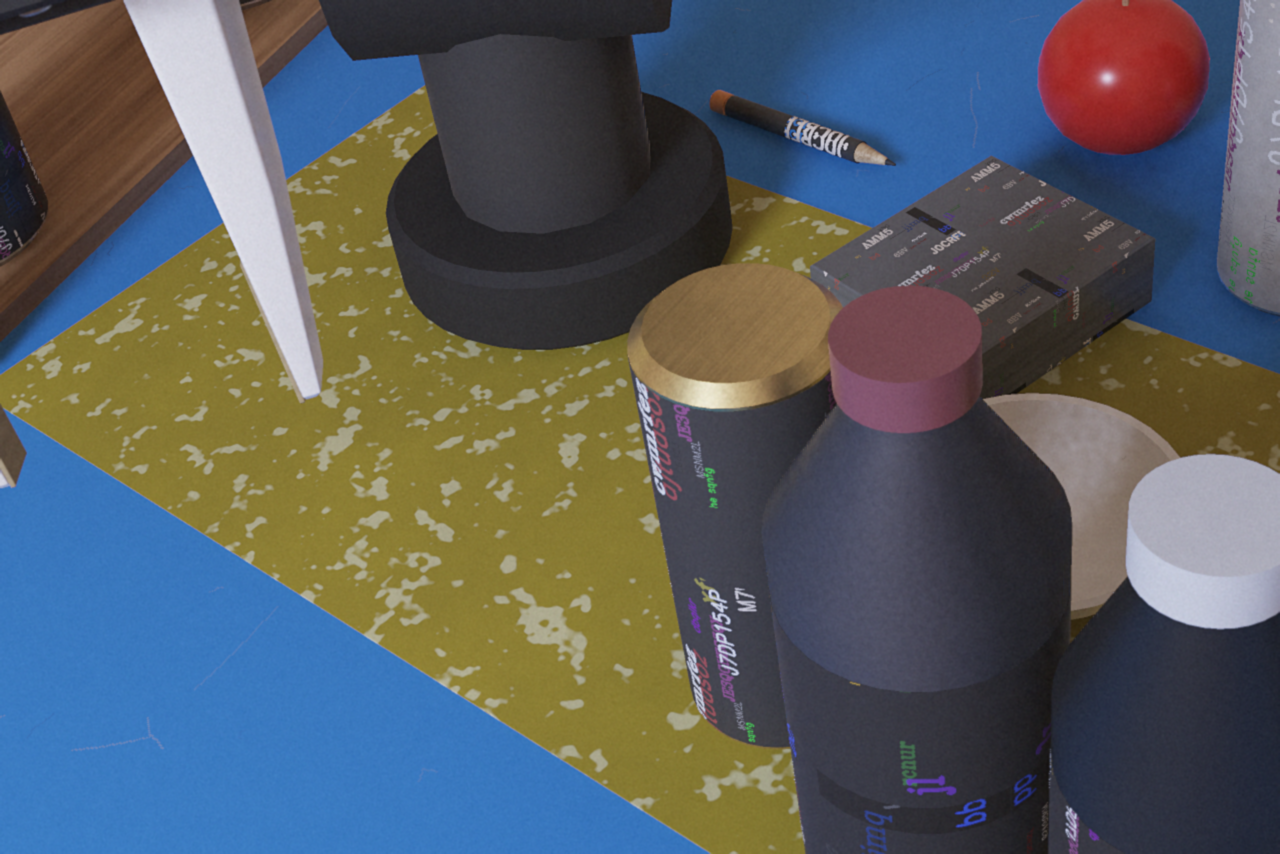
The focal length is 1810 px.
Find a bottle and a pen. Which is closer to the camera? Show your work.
Bottle: at (918, 596), depth ≈ 36.5 cm
Pen: at (796, 129), depth ≈ 71.7 cm
Comparison: 36.5 < 71.7
Answer: bottle
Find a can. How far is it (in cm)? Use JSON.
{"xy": [722, 463], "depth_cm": 42.5}
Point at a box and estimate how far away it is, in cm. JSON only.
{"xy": [1006, 267], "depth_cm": 59.9}
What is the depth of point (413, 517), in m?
0.59
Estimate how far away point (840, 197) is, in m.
0.69
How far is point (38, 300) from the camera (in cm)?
71.3
